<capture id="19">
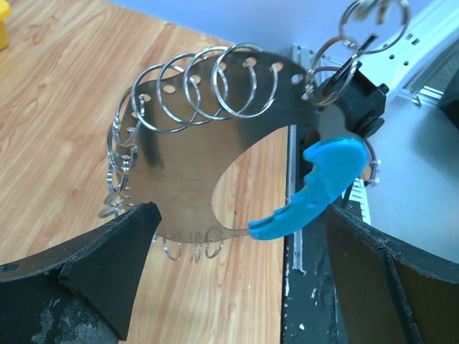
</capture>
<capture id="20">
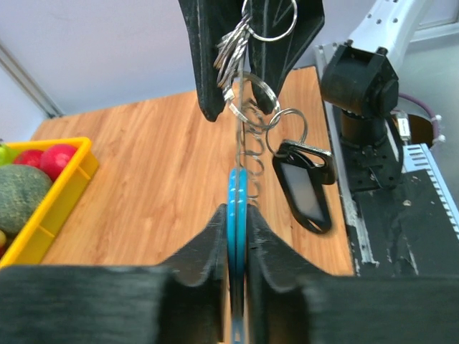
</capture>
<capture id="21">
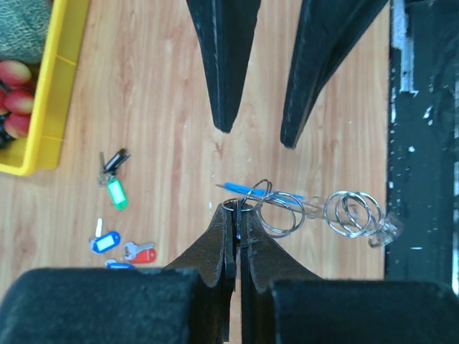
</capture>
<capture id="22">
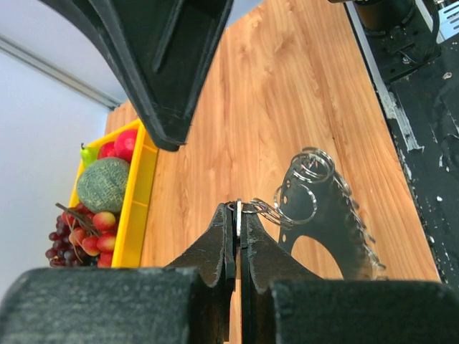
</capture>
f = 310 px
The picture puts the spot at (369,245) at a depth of 35 cm.
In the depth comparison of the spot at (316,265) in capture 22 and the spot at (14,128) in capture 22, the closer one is the spot at (316,265) in capture 22.
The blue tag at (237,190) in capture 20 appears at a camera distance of 12 cm.
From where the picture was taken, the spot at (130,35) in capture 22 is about 14 cm away.
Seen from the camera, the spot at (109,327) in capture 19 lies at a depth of 10 cm.
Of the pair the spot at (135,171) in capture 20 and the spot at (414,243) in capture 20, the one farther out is the spot at (135,171) in capture 20.
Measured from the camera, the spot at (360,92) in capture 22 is 42 cm away.
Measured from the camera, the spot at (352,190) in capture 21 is 35 cm away.
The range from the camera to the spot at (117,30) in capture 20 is 70 cm.
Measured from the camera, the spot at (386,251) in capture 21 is 33 cm away.
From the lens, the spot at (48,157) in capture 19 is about 38 cm away.
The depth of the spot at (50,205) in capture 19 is 35 cm.
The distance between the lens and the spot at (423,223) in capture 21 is 32 cm.
